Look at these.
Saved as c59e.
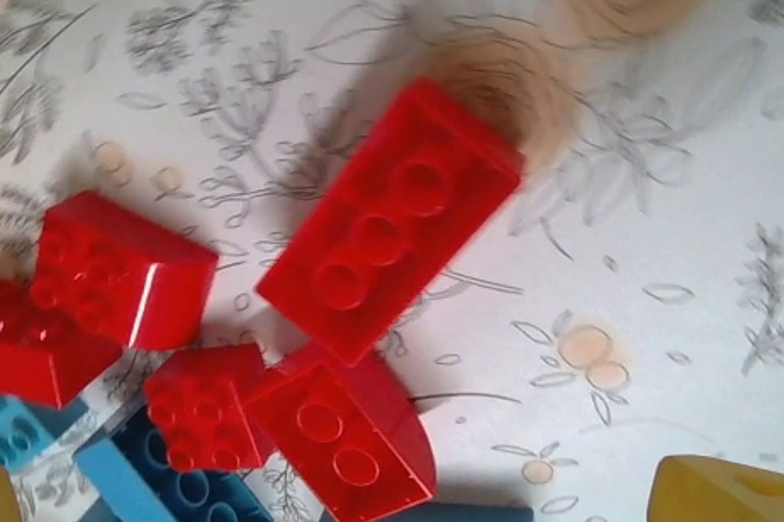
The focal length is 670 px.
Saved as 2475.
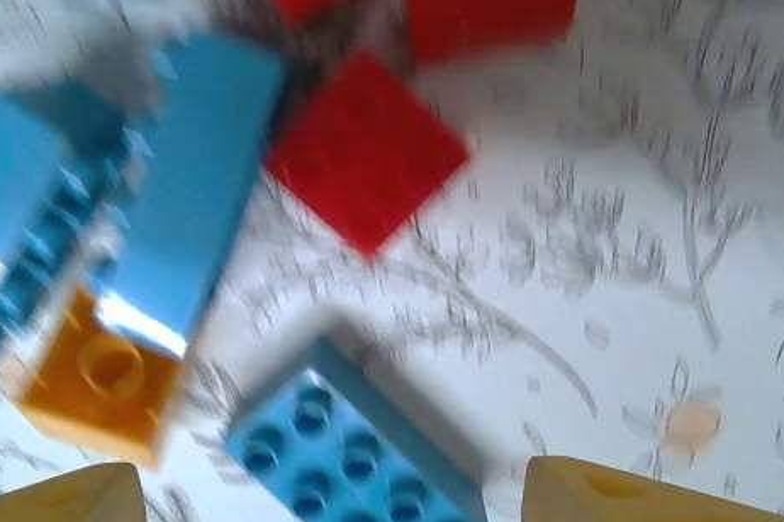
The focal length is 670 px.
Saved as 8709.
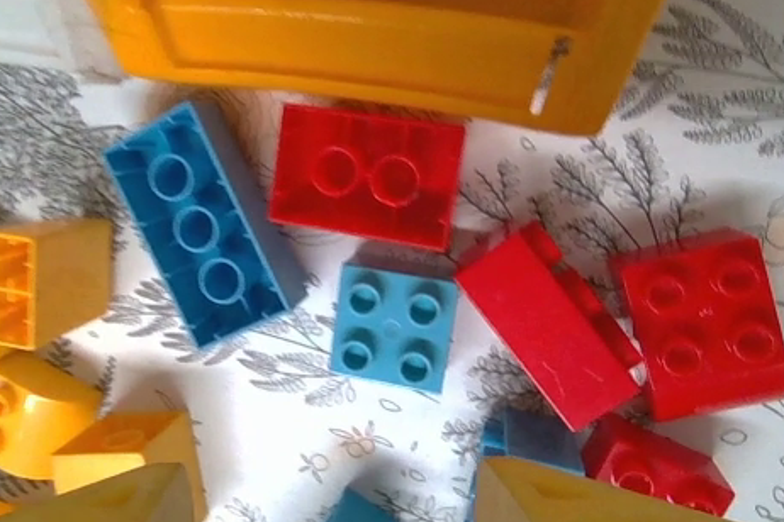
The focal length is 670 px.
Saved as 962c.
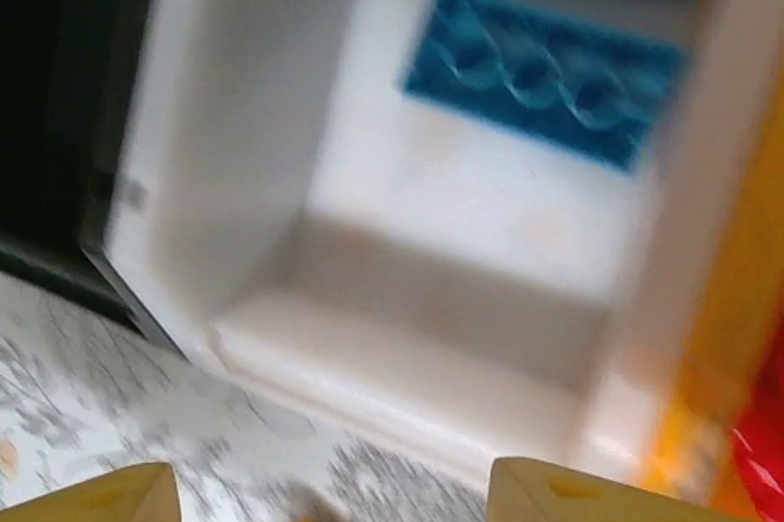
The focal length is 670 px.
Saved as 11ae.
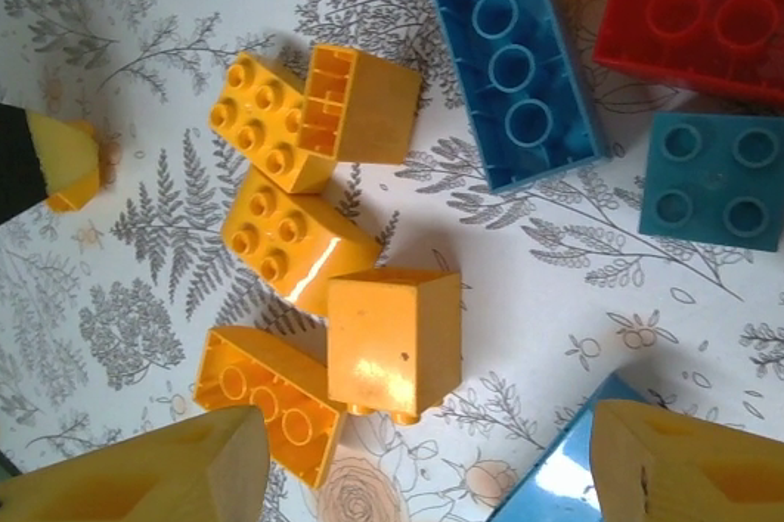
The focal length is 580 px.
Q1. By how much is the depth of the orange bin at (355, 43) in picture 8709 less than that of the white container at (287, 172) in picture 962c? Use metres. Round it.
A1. 0.05

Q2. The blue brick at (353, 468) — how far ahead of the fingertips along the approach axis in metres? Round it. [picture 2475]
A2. 0.05

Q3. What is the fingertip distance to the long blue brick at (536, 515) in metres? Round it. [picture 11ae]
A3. 0.08

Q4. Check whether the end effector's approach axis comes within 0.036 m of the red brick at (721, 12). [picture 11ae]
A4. nope

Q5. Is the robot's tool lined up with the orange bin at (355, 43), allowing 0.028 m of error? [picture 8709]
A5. nope

